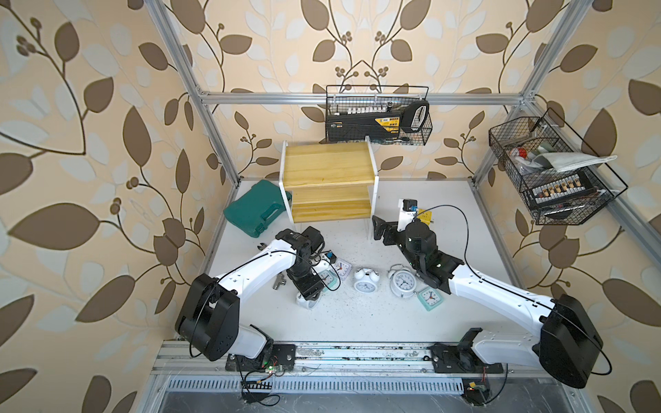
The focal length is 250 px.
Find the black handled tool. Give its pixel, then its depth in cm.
(410, 109), 84.1 cm
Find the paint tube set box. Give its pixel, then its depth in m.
(571, 186), 0.668 m
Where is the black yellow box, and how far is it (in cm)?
(352, 126), 84.6 cm
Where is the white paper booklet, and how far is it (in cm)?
(560, 162), 64.7 cm
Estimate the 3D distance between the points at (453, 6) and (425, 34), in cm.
9.6
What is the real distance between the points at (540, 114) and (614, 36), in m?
0.243
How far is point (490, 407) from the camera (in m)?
0.683
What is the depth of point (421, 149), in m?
1.137
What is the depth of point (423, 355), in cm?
76.4
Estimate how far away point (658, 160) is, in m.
0.554
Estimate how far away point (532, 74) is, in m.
0.865
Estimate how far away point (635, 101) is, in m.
0.599
